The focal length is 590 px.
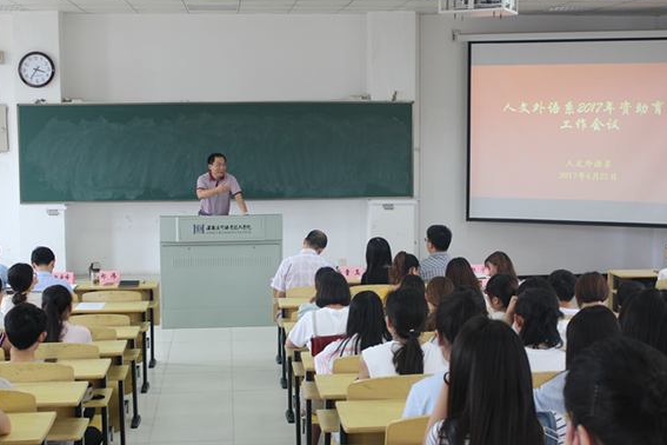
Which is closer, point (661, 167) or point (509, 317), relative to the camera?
point (509, 317)

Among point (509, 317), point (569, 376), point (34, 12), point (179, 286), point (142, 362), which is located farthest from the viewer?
point (34, 12)

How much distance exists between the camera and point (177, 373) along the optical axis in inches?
178

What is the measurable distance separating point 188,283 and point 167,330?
75 cm

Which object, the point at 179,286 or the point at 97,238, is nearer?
the point at 179,286

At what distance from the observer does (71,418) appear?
8.11 feet

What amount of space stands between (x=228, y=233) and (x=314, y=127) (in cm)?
238

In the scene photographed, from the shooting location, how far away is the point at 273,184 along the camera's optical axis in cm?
717

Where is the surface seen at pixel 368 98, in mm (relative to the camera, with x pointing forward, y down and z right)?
(7218, -1516, 430)

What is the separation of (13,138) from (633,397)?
7520mm

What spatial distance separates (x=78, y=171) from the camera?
689 centimetres

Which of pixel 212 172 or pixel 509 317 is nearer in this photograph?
pixel 509 317

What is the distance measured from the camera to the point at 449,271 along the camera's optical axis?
12.5 feet

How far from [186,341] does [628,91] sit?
19.0ft

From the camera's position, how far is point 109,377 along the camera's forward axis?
3.19 meters

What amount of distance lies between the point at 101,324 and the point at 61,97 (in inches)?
163

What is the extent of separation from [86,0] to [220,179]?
2507mm

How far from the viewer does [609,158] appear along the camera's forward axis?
23.7 feet

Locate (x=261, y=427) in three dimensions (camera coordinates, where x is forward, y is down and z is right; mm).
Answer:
(3636, 1253, -439)

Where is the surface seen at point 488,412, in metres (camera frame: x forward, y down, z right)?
(1.32, 0.42, 0.34)

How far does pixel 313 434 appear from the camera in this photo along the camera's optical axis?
300cm

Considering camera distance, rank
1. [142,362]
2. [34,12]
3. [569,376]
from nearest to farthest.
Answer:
[569,376], [142,362], [34,12]

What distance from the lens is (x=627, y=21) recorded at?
7.57 meters
